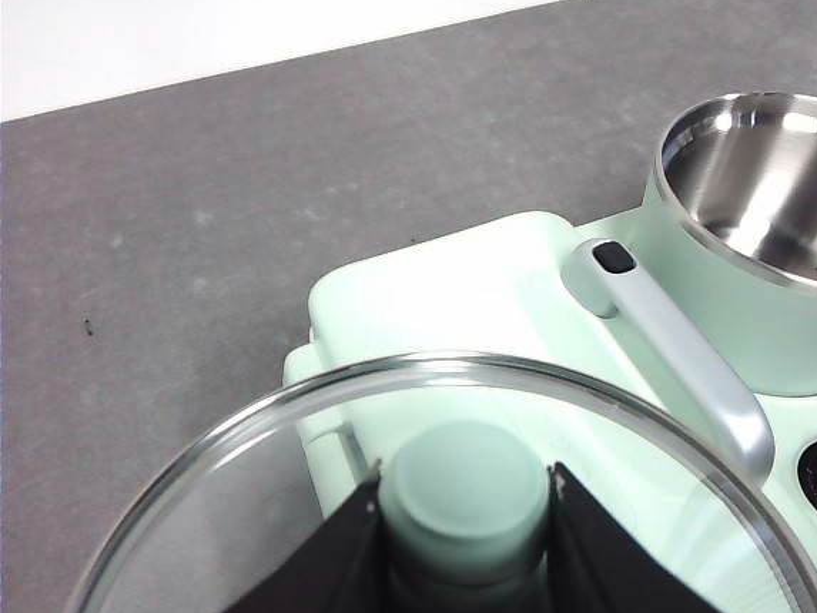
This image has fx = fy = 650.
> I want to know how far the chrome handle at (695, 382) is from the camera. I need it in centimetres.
That's 27.9 centimetres.
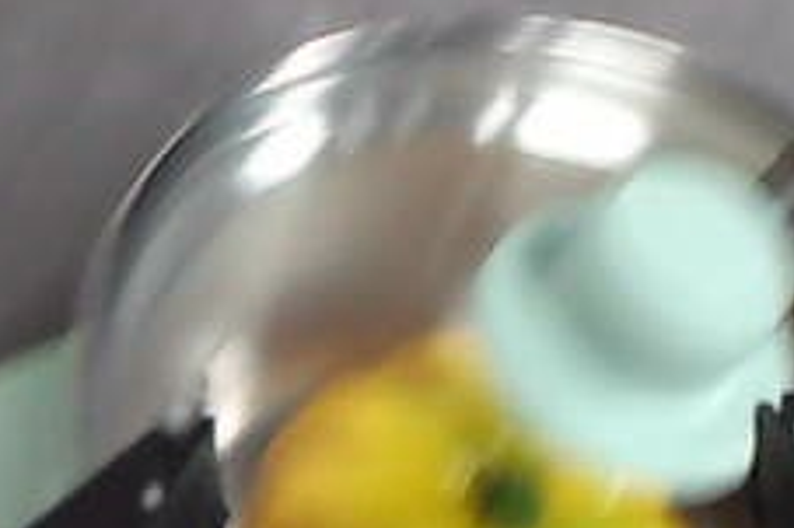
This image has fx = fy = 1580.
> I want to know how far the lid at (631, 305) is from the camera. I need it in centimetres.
That's 21.8 centimetres.
